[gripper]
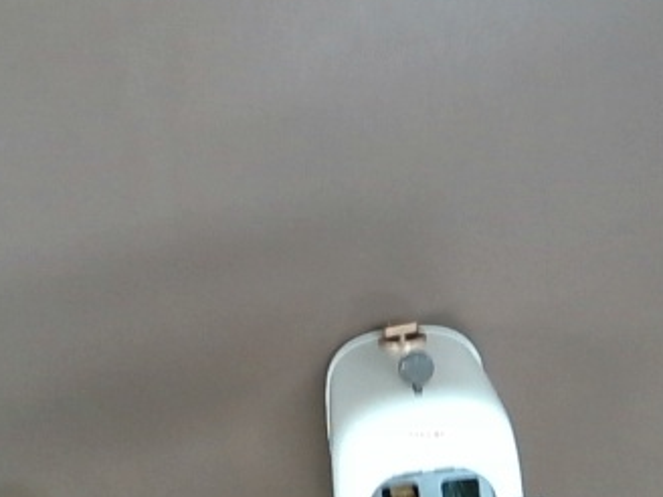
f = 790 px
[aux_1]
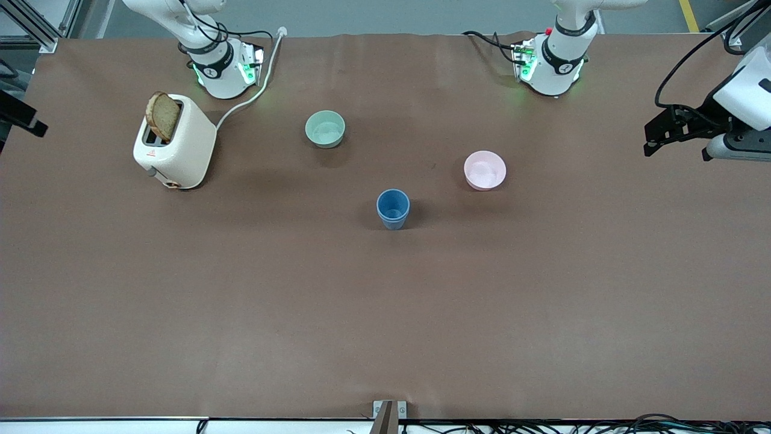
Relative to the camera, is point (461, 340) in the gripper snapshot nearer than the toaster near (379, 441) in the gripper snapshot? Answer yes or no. no
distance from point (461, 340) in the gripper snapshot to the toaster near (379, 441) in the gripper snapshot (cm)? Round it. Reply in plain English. The distance is about 15 centimeters.
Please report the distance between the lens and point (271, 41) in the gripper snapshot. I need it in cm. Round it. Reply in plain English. Close to 63 centimeters.
